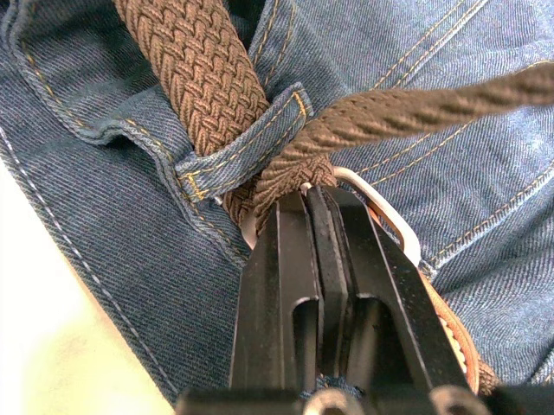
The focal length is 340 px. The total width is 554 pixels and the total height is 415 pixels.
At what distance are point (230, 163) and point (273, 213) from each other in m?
0.021

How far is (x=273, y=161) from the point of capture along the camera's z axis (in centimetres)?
8.9

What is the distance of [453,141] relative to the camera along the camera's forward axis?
0.134 m

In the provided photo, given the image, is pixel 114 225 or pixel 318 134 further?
pixel 114 225

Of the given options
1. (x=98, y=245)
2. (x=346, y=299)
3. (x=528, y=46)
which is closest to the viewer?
(x=346, y=299)

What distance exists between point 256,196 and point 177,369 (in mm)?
51

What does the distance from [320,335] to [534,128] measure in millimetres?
145

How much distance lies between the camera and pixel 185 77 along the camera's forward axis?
9.0 centimetres

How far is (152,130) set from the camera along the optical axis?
0.088m

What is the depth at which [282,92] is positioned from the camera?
0.106 meters

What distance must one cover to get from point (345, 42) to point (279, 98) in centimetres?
7.3

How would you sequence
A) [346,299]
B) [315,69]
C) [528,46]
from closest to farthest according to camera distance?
[346,299], [315,69], [528,46]

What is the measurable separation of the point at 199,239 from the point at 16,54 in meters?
0.072

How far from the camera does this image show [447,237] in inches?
4.70

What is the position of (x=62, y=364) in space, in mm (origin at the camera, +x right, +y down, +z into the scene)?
(-62, 47, 98)

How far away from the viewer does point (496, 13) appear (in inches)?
6.92

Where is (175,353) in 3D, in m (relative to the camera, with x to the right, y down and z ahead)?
(-0.027, 0.040, 0.091)

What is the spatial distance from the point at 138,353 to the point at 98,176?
0.168ft

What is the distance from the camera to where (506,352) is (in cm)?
11.1

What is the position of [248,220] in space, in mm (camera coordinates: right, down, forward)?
(-8, 5, 98)

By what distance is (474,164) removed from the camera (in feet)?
0.434

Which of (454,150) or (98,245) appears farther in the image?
(454,150)

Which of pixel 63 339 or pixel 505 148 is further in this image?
pixel 505 148
